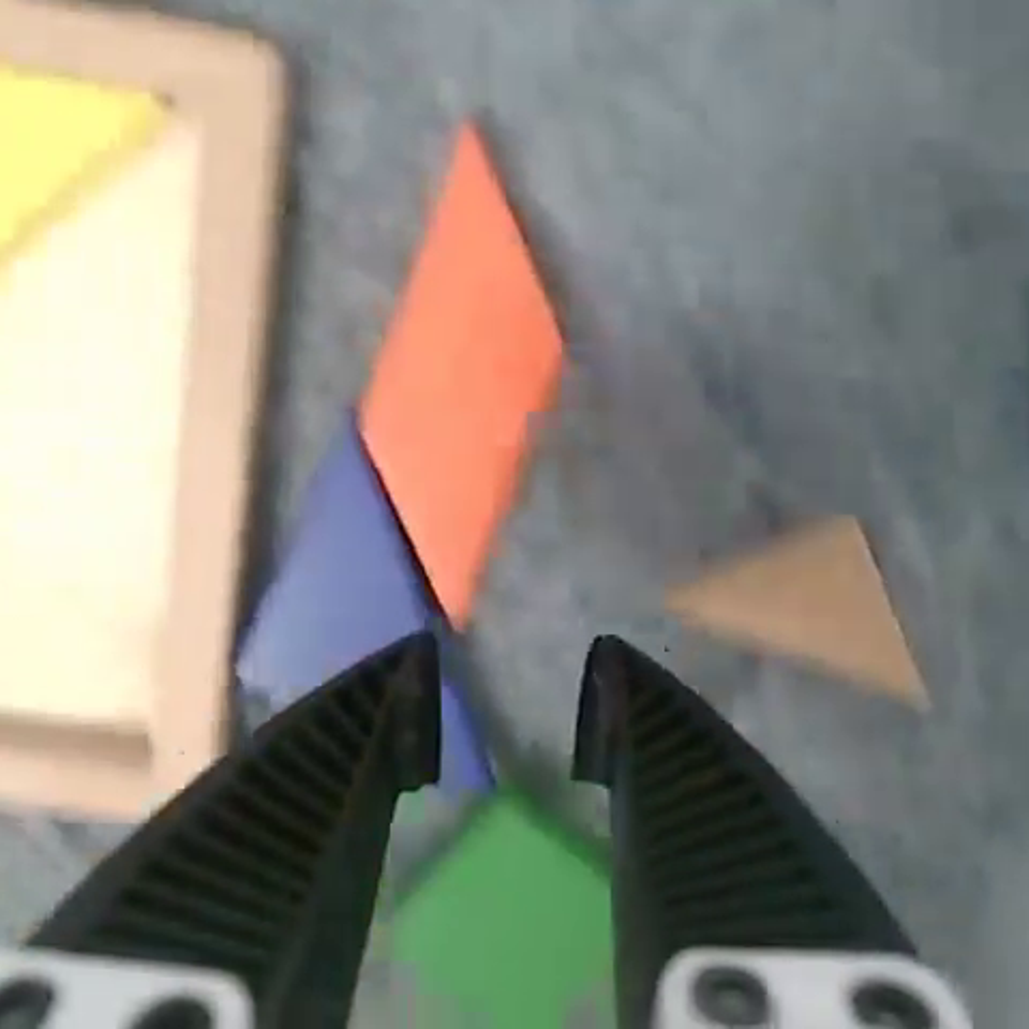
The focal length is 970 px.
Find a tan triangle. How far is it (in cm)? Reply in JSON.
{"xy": [813, 607], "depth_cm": 16.5}
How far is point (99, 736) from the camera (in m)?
0.167
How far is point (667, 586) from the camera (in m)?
0.168
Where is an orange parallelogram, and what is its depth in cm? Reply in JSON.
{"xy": [461, 376], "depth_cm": 15.3}
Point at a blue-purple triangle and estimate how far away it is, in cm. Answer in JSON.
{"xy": [326, 599], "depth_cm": 16.2}
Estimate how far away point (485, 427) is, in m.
0.155
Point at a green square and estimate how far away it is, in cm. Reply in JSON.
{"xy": [504, 912], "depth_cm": 17.4}
